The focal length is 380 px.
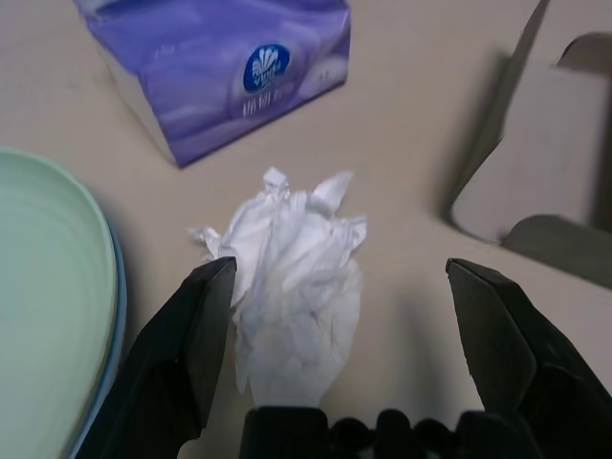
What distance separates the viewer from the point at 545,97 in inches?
8.57

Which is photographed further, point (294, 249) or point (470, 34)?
point (470, 34)

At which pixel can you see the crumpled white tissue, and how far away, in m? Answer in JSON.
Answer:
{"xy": [292, 286], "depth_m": 0.124}

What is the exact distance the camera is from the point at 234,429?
13.2 cm

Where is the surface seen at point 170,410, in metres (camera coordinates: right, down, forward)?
(-0.028, 0.037, 0.076)

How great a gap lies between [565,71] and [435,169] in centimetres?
12.1

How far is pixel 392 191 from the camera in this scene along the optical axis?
0.188 metres

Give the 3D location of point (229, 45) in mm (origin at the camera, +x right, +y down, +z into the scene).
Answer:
(-36, -85, 173)

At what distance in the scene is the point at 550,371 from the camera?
0.225 feet

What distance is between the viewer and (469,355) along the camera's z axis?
100 millimetres

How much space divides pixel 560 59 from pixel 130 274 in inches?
10.82

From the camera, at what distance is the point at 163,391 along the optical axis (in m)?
0.073

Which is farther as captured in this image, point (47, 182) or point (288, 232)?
point (47, 182)

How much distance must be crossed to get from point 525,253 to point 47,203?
0.211 m

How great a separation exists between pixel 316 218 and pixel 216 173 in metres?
0.084

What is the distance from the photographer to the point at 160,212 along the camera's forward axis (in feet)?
0.613

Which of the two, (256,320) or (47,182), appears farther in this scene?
(47,182)

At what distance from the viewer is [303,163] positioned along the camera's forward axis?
20.1 cm
